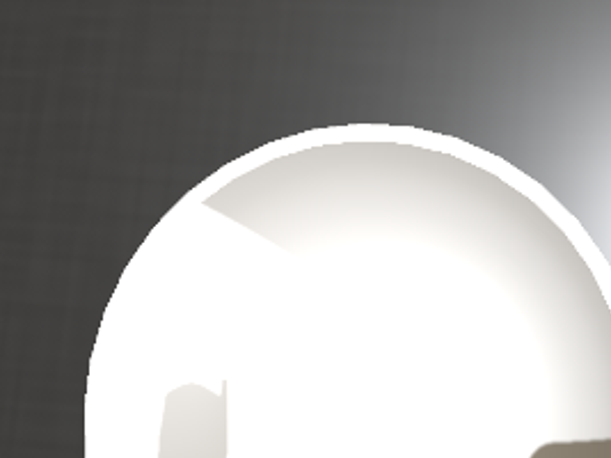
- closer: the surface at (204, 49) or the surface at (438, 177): The surface at (438, 177)
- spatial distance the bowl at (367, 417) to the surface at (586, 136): 6.8 cm
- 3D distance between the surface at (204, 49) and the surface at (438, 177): 6.4 cm
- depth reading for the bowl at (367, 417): 25.6 cm
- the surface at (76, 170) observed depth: 28.4 cm
